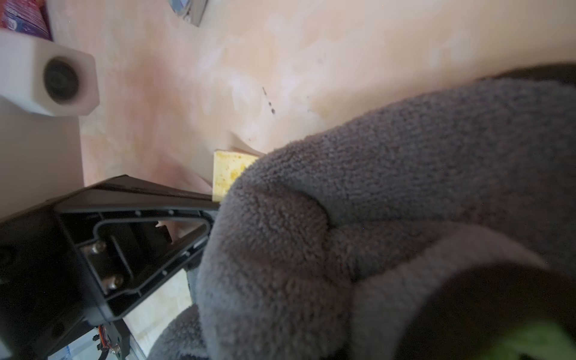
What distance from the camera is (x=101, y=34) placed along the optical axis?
0.181 meters

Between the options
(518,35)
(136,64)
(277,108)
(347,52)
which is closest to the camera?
(518,35)

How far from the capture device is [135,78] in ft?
0.537

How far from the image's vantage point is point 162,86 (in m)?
0.146

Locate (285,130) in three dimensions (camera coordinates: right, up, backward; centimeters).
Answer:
(-0.1, 2.2, -10.1)

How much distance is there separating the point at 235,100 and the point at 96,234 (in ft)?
0.310

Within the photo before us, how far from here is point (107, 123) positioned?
204mm

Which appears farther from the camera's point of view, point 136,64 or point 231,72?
point 136,64

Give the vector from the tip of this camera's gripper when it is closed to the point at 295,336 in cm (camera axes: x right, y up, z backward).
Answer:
(0.2, 1.5, 4.6)

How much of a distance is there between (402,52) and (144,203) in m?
0.133

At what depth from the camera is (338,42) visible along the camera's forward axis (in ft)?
0.269

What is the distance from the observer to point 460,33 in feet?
0.209

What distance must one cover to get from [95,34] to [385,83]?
10.20 inches

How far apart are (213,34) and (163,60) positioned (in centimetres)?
5.2

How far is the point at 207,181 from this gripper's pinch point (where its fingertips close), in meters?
0.085

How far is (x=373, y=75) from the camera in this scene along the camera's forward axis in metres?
0.078

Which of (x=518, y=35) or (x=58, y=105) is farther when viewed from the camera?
(x=58, y=105)

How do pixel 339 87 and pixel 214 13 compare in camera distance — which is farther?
pixel 214 13

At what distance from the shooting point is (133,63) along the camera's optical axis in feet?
0.529

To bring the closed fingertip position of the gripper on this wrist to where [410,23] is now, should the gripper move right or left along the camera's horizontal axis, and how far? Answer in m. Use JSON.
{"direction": "right", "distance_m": 0.042}

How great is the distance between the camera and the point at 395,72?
0.074 metres

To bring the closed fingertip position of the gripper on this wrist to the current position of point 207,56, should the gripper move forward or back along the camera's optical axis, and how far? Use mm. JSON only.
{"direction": "forward", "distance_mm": 24}

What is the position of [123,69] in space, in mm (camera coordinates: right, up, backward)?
(-138, 85, -170)

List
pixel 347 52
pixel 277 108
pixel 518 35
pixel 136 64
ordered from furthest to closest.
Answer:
pixel 136 64, pixel 277 108, pixel 347 52, pixel 518 35

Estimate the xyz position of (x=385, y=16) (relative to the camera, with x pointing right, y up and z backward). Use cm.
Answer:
(3.5, 5.4, -7.3)

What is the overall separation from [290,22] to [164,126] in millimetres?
117

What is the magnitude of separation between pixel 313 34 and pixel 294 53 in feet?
0.034
